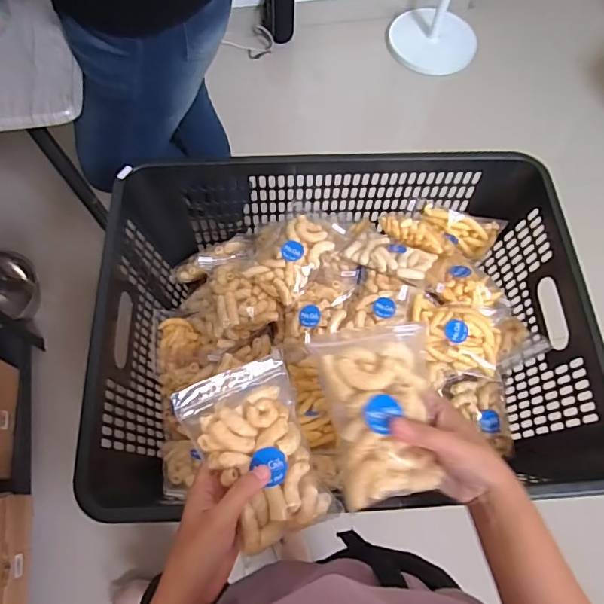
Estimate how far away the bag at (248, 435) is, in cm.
38.8
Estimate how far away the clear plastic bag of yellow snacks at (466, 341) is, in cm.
59.7
